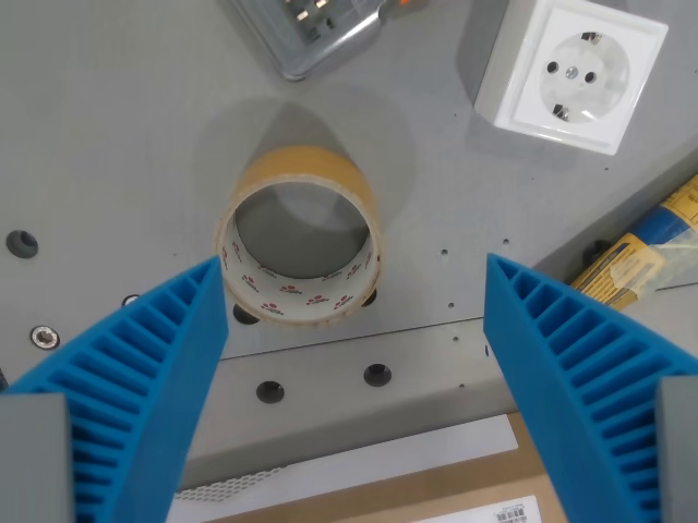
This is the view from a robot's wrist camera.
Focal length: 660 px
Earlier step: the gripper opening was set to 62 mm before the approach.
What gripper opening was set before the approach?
62 mm
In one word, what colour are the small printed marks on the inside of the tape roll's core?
Red
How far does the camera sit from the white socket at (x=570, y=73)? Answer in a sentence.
The range from the camera to the white socket at (x=570, y=73) is 31.3 cm.
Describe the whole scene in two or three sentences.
A grey metal surface with several holes is seen from above, with two blue ribbed gripper fingers reaching in from the left and right. A roll of brownish tape sits between them, and a white power socket is at the upper right. A yellow and blue cylindrical item lies at the right edge, and brown cardboard with white labels is at the bottom.
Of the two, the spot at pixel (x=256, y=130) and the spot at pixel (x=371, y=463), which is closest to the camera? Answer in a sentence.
Out of the spot at pixel (x=256, y=130) and the spot at pixel (x=371, y=463), closest to the camera is the spot at pixel (x=256, y=130).
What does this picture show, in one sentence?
A gripper with two blue ribbed fingers is held above a grey work surface with a roll of tape and several other items on it.
